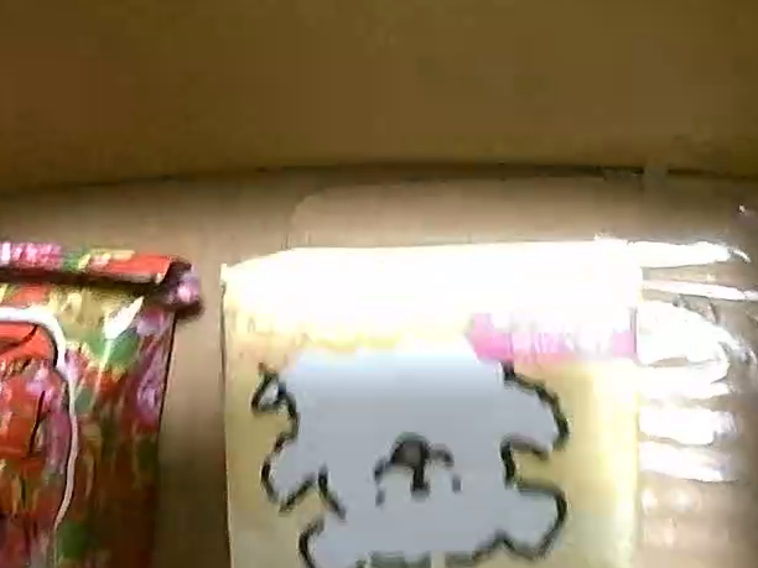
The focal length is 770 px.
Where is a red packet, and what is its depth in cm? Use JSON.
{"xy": [31, 357], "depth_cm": 13.7}
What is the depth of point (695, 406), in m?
0.149
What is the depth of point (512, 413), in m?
0.099
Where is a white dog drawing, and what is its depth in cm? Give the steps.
Position in the image: (409, 439)
Edge pixels: (261, 476), (564, 438)
Size in pixels = √((564 − 261)² + (476 − 438)²) = 305 px
Physical size ≈ 4.1 cm
Depth = focal length × physical size ÷ size in pixels = 770 × 4.1 ÷ 305 = 10.4 cm
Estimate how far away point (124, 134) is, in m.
0.129
